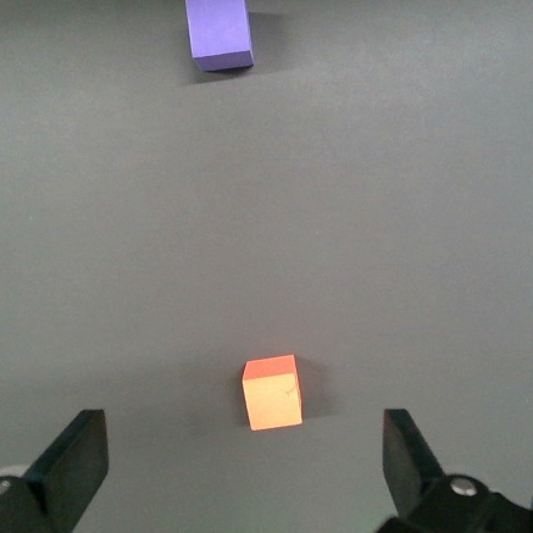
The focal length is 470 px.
**Question:** Measured side to side, is the orange block located at (x=273, y=393) larger than 0.1 m? Yes or no?
**Answer:** No.

**Question:** Where along the depth axis is the purple block located at (x=220, y=31), counting from the camera (metres)? Just the number.
**Answer:** 0.488

**Question:** What's the depth to the orange block located at (x=273, y=393) (metres)? Just the number.
**Answer:** 0.546

